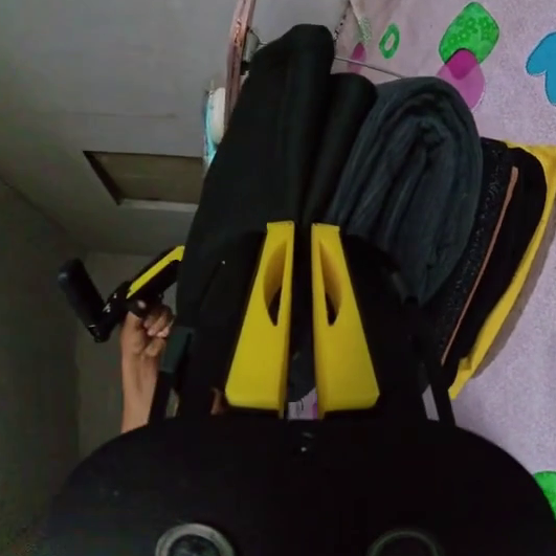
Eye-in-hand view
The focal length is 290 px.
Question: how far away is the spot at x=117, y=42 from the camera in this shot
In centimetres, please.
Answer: Looks like 74.9 cm.

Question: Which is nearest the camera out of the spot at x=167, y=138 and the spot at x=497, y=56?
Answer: The spot at x=497, y=56 is in front.

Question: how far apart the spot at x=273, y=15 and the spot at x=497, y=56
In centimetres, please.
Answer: I get 82.7 cm.

